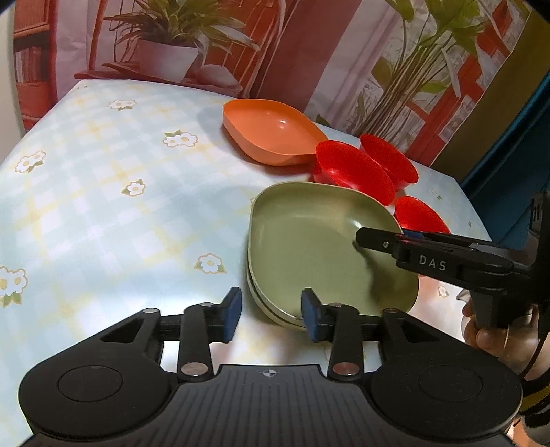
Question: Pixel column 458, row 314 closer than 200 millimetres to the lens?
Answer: nope

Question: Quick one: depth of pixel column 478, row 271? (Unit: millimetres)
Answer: It's about 121 millimetres away.

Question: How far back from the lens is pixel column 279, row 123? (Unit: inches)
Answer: Somewhere near 15.2 inches.

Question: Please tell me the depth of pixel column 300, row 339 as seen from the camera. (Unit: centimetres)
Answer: 20.6 centimetres or so.

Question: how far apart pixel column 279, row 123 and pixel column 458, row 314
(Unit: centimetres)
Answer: 40.4 centimetres or so.

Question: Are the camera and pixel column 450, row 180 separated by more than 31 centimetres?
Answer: yep

